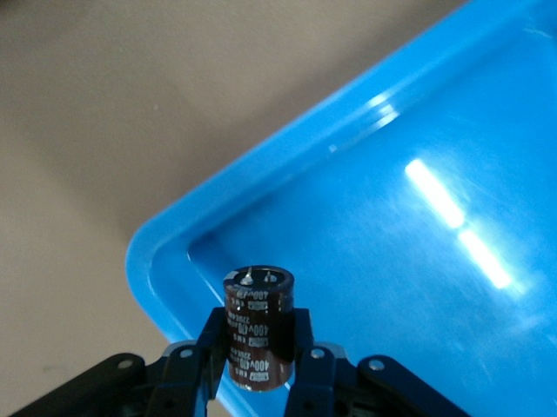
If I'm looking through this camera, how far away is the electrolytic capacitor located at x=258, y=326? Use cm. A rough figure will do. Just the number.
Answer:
13
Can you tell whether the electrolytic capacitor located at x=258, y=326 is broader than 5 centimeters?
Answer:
No.
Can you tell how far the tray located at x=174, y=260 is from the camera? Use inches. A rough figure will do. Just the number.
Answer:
7
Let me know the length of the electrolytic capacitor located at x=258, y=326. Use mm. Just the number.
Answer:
51
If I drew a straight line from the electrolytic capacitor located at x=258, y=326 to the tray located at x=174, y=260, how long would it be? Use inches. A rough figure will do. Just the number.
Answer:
3
